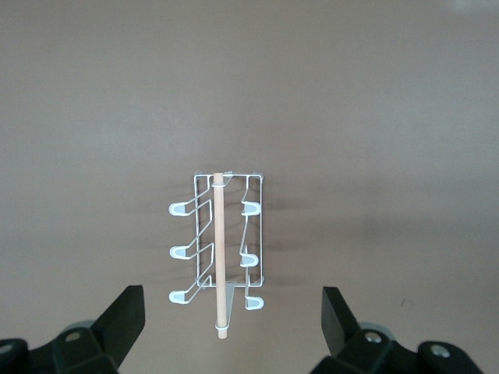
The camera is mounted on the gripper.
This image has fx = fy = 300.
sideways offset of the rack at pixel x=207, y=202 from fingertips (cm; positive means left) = 8
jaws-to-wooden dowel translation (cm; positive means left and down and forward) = 4, -6, 27
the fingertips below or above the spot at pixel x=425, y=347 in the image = above
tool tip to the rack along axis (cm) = 44
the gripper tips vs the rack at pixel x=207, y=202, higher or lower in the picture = lower
